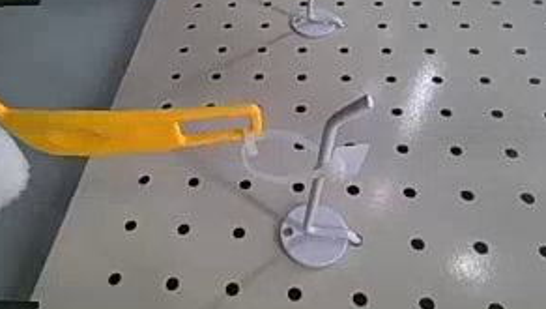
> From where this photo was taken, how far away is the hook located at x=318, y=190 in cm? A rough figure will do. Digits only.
16
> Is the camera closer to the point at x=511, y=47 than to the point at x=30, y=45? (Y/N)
Y
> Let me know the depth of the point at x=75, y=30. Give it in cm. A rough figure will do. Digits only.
36
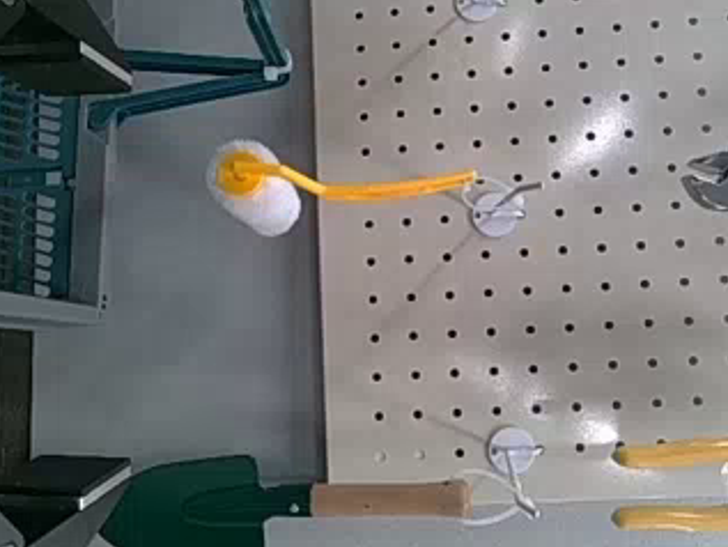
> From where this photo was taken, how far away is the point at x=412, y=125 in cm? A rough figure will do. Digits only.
39
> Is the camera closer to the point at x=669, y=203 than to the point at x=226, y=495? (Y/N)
N
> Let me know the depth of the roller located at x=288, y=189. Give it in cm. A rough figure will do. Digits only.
32
